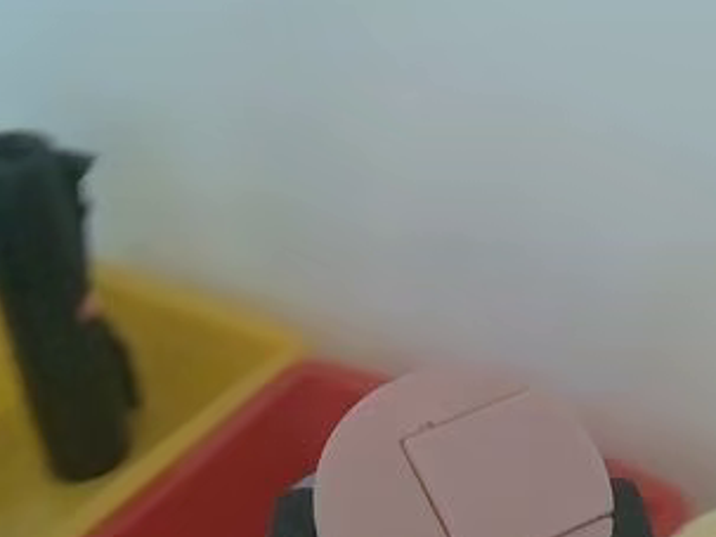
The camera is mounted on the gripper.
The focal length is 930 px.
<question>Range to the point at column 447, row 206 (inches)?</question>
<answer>14.7 in from the camera.</answer>
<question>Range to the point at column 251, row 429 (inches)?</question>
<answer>14.6 in from the camera.</answer>
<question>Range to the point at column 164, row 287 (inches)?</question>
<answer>18.0 in from the camera.</answer>
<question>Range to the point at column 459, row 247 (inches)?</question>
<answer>14.9 in from the camera.</answer>
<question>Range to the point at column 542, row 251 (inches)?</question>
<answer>14.0 in from the camera.</answer>
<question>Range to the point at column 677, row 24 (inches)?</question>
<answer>11.4 in from the camera.</answer>
